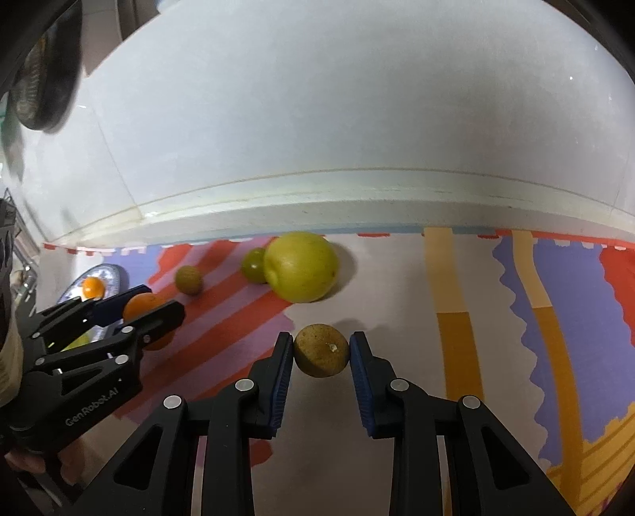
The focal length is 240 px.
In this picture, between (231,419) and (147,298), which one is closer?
(231,419)

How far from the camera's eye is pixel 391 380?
80 millimetres

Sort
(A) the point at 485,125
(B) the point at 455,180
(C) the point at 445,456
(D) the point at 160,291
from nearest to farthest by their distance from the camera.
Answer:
(C) the point at 445,456, (A) the point at 485,125, (B) the point at 455,180, (D) the point at 160,291

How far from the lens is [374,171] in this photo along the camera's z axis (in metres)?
0.17

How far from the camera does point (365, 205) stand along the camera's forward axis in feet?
0.60

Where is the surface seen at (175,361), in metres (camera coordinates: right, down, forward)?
(-0.110, 0.066, 0.152)

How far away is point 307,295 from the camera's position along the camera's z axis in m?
0.15

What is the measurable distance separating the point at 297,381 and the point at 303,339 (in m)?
0.04

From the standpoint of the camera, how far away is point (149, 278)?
0.723 ft

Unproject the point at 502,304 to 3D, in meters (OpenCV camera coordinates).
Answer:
(0.133, 0.023, 0.143)

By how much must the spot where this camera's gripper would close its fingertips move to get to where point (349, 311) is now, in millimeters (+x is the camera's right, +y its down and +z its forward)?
(18, -11, 33)

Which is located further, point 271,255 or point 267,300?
point 267,300

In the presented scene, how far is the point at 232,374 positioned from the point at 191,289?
0.09m

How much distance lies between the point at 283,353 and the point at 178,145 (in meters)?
0.20

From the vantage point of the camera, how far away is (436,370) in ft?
0.41

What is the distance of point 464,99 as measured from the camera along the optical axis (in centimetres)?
11.6

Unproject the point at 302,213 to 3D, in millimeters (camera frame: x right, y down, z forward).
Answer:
(-15, -49, 196)

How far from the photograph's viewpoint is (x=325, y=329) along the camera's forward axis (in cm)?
11.7

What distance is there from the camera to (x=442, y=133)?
0.460ft

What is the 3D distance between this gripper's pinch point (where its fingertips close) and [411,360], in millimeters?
55

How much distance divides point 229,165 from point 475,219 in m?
0.21

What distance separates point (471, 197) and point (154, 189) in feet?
1.00

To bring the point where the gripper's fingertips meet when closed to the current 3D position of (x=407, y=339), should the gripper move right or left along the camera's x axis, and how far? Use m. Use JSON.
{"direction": "right", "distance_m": 0.053}

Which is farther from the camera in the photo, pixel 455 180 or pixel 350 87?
pixel 455 180

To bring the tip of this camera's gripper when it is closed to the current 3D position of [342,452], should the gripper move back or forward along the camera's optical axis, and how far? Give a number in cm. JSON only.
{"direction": "back", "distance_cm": 2.6}

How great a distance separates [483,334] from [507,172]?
0.441 ft

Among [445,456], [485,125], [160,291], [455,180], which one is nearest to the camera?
[445,456]
